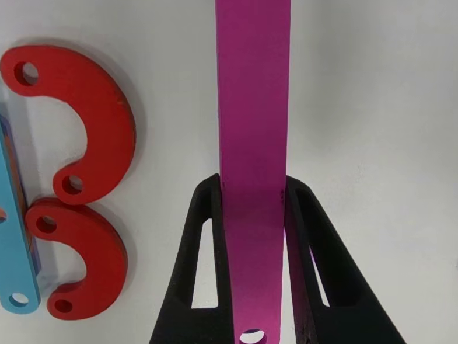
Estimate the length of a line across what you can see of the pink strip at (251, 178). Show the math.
Actual size ≈ 2.0 cm
Edges: (221, 178), (285, 178)
Size in pixels = 285 - 221 = 64 px
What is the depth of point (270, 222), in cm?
12.3
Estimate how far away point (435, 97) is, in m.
0.170
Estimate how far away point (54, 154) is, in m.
0.174
